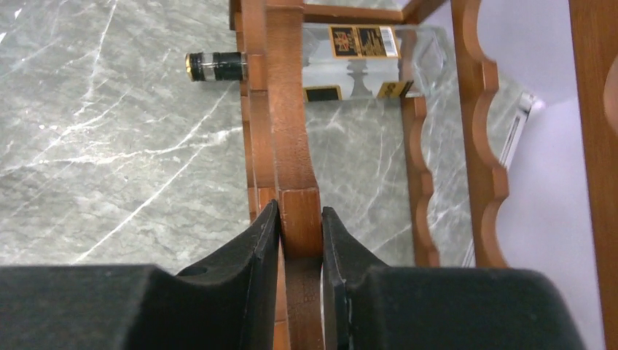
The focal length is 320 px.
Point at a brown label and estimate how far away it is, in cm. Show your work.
Pixel: (361, 41)
Opposite edges: (364, 25), (364, 57)
Span in pixels = 57 - 25 = 32 px
Actual span ≈ 3.4 cm
Depth = focal length × actual span / span in pixels = 320 × 3.4 / 32 = 34.0 cm
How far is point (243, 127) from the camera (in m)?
0.370
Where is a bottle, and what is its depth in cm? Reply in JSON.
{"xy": [366, 61], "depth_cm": 33.0}
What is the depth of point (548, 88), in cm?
47.2
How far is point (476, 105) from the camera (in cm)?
24.6
